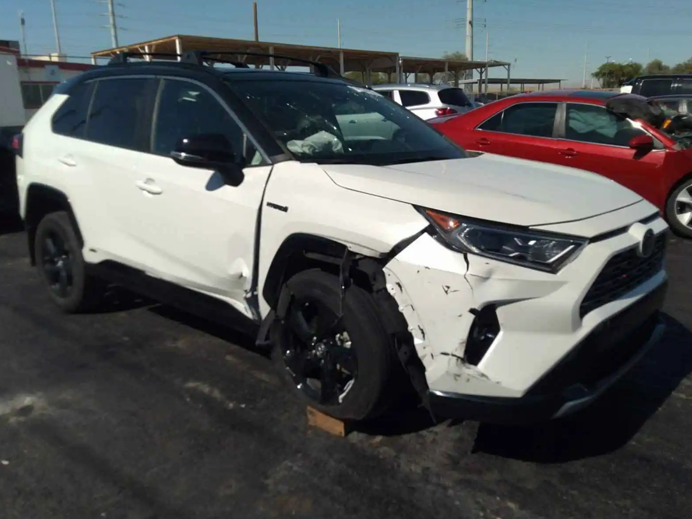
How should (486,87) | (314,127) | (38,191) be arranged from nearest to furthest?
(314,127), (38,191), (486,87)

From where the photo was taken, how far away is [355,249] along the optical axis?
2714 millimetres

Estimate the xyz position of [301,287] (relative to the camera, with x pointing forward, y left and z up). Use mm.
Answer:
(2971, 206, -130)

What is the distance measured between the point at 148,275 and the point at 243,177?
112 cm

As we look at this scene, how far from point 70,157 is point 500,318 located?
10.9 feet

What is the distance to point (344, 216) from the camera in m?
2.77

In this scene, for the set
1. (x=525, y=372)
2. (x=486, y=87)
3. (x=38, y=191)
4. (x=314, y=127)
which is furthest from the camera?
(x=486, y=87)

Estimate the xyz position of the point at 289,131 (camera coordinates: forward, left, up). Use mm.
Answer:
(3393, 298, 683)

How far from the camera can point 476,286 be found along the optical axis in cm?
241

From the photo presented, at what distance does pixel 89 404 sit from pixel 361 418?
158 cm

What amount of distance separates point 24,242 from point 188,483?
18.6 feet

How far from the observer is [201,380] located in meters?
3.76

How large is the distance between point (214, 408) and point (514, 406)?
1678 mm

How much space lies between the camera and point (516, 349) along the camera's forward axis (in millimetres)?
2445

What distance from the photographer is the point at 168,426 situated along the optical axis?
3.27 m

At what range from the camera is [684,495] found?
264 centimetres

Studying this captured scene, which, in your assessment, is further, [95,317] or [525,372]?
[95,317]

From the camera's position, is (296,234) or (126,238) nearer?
(296,234)

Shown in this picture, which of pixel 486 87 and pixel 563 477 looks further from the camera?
pixel 486 87

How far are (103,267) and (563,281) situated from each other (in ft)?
10.2

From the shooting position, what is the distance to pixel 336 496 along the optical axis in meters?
2.67

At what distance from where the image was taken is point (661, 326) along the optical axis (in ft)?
10.7

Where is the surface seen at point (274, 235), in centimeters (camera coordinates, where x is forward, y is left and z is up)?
(307, 34, 11)
